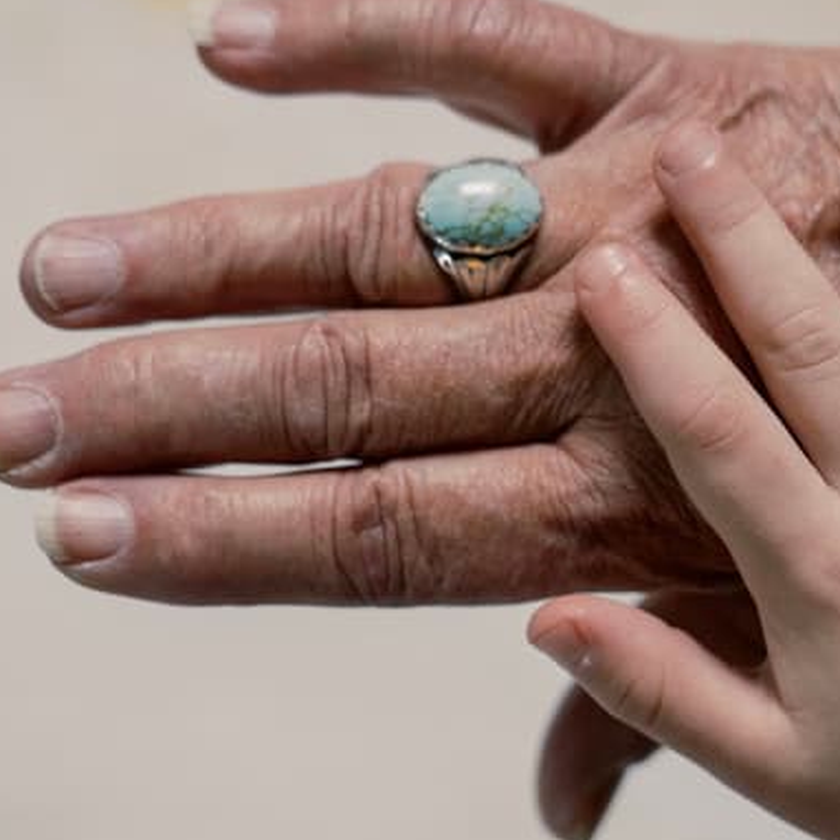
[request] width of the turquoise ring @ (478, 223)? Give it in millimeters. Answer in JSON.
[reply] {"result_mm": 19}
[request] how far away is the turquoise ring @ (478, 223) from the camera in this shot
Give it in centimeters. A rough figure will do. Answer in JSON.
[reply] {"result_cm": 48}
